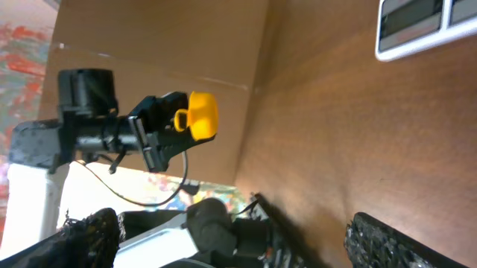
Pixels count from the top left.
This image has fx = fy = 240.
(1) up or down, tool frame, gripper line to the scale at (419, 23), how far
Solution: Nudge it 7.2 cm up.
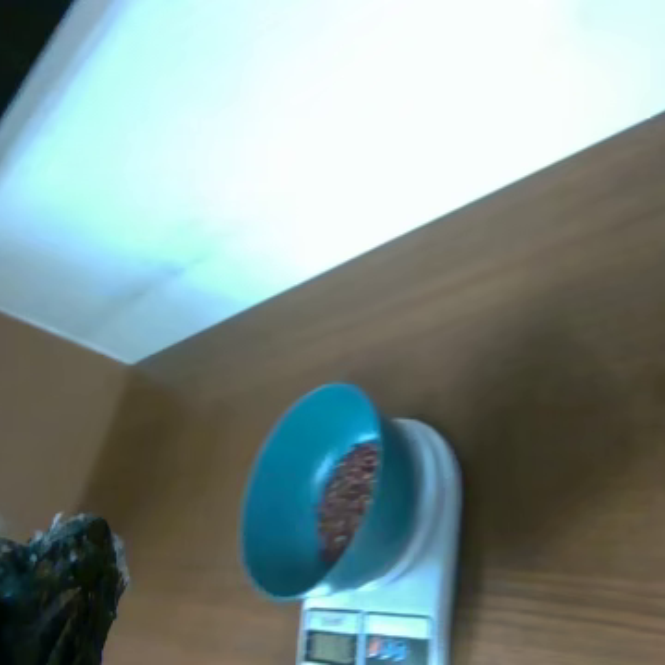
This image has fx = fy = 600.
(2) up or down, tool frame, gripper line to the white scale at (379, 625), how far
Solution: Nudge it 32.2 cm down.
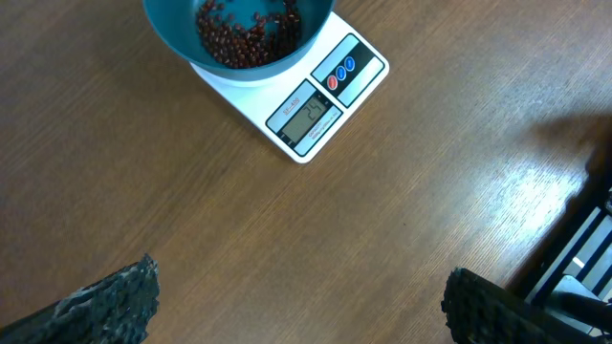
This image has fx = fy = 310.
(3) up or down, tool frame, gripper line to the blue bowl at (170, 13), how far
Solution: Nudge it 7.9 cm up.
